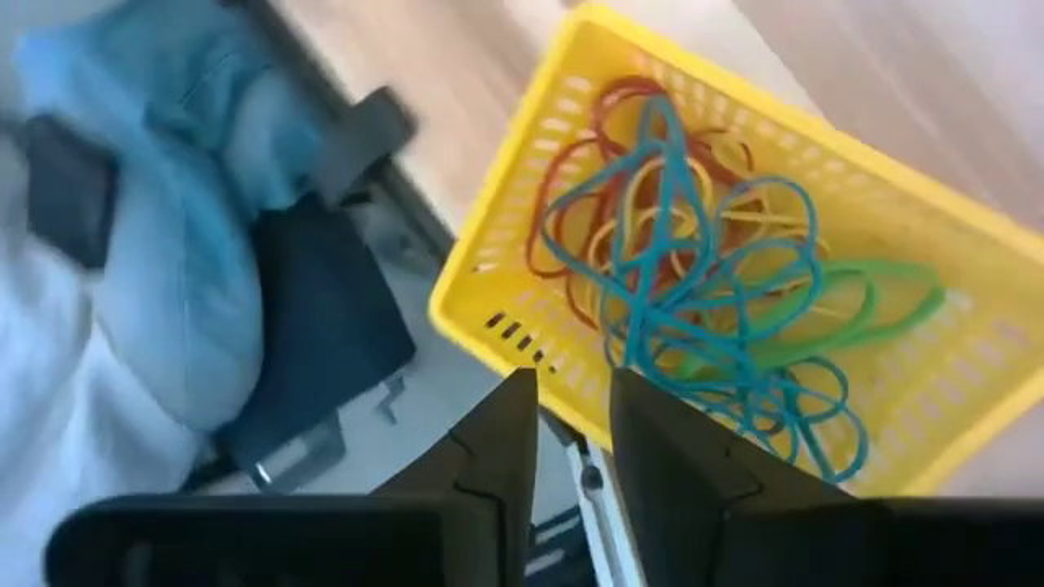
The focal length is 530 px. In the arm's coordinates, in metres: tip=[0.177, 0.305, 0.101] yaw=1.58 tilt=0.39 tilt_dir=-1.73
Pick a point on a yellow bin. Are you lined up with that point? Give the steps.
Yellow bin: at (943, 385)
Going straight down, the gripper lands at: (651, 282)
Error right in the picture ≈ 0.088 m
Error up in the picture ≈ -0.020 m
Picture right, in the arm's axes = (cos(yaw), sin(yaw)) = (cos(1.58), sin(1.58)) = (-0.009, 1.000)
Picture up, in the arm's axes = (-sin(yaw), cos(yaw)) = (-1.000, -0.009)
Move = error right × picture right + error up × picture up = 0.088 × (-0.009, 1.000) + (-0.020) × (-1.000, -0.009) = (0.019, 0.088) m
Goal = tip + move = (0.177, 0.305) + (0.019, 0.088) = (0.196, 0.393) m
Length of the move = √(0.019² + 0.088²) = 0.090 m
Lined up (within 0.02 m)? 0.090 ≥ 0.02, so no
